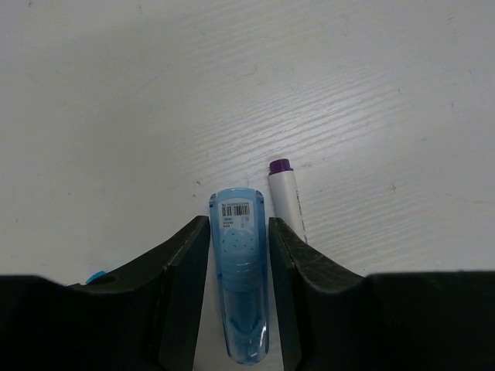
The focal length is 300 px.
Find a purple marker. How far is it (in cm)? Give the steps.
Location: (284, 191)
Edges: (273, 204), (299, 199)
Span in the image = sqrt((299 - 273)^2 + (204 - 199)^2) = 26 px
Real span ≈ 1.3 cm
Distance from the camera = focal length * real span / span in the image = 300 * 1.3 / 26 = 15.0 cm
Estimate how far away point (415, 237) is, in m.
0.156
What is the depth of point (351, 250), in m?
0.156
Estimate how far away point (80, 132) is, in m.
0.163
